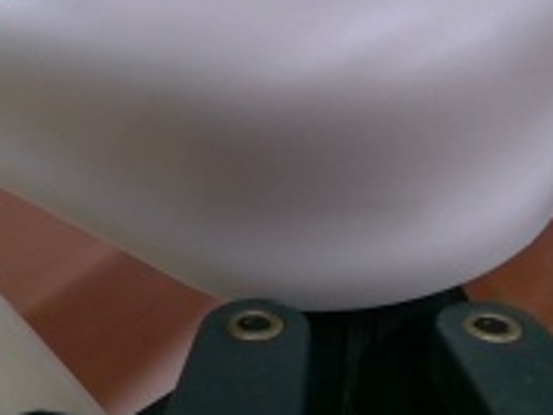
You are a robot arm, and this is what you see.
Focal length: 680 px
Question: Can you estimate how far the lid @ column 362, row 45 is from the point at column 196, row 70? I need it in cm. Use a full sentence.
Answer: From the point at column 196, row 70 to the lid @ column 362, row 45 it is 1.9 cm.

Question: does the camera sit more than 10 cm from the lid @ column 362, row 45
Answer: no

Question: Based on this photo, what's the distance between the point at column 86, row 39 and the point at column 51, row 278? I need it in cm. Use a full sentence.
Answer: A straight line from the point at column 86, row 39 to the point at column 51, row 278 would be 20.3 cm long.

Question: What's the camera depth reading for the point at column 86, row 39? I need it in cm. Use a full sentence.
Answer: Relative to the camera, the point at column 86, row 39 sits at a depth of 9.0 cm.

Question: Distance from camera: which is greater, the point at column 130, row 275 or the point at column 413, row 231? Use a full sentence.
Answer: Depth comparison of the point at column 130, row 275 and the point at column 413, row 231: the farther is the point at column 130, row 275.

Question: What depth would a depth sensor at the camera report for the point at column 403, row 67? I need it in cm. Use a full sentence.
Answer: The z-distance from the camera to the point at column 403, row 67 is 7.5 cm.

